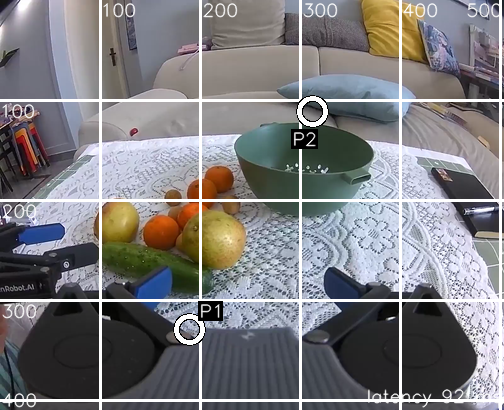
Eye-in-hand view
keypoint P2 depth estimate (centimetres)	74.2
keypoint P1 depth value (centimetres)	20.1
